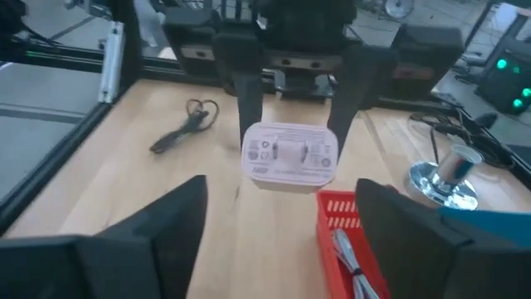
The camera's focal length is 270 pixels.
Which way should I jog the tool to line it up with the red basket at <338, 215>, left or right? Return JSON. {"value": "right"}
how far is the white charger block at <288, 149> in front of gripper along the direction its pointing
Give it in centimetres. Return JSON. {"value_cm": 2.2}
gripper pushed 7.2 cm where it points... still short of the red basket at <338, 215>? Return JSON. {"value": true}
